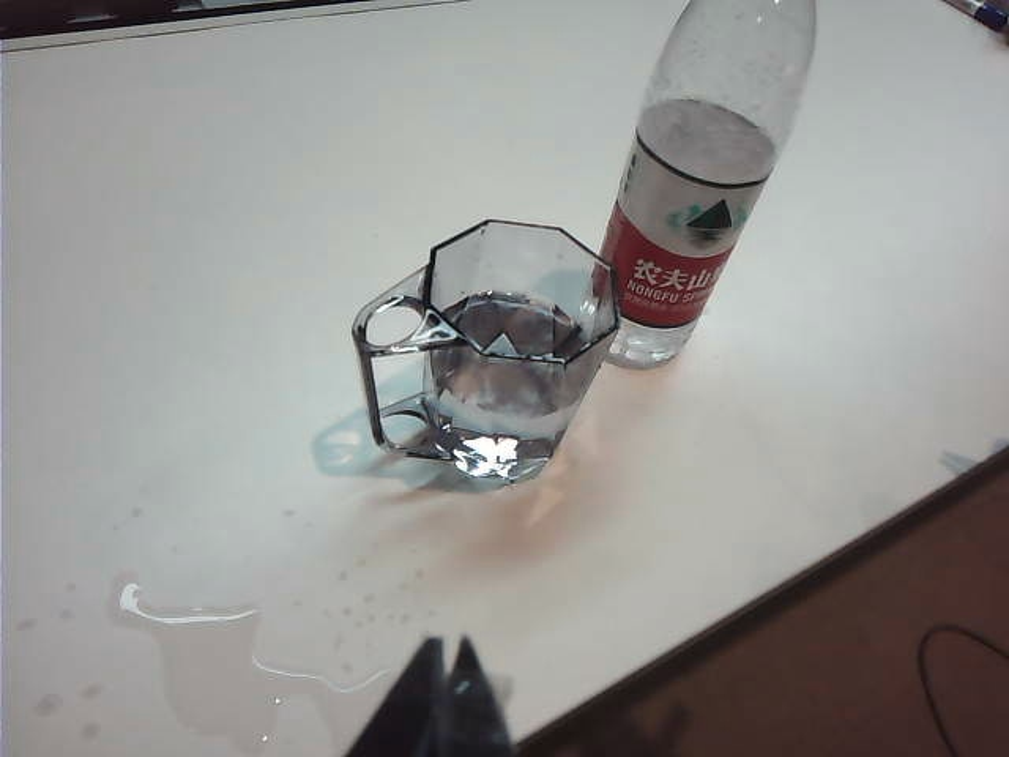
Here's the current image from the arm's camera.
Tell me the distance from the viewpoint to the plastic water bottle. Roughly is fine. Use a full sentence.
The z-distance from the camera to the plastic water bottle is 0.27 metres.
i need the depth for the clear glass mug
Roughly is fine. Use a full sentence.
From the viewpoint of this photo, the clear glass mug is 0.32 metres away.
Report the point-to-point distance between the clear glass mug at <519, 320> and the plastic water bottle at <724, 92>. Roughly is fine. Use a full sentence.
The actual distance between the clear glass mug at <519, 320> and the plastic water bottle at <724, 92> is close to 0.12 metres.
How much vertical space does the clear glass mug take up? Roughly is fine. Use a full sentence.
As it sits, the clear glass mug is 0.10 metres tall.
